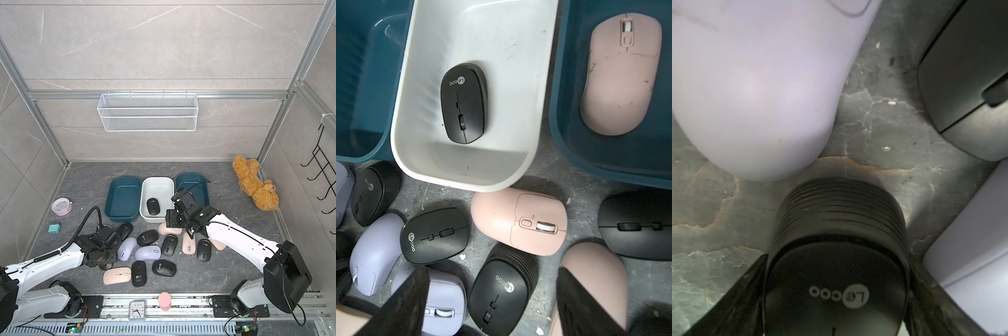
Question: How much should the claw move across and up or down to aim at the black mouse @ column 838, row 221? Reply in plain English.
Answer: Slide 0.1 centimeters to the right and 4.1 centimeters up.

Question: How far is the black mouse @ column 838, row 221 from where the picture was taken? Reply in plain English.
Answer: 6.5 centimeters or so.

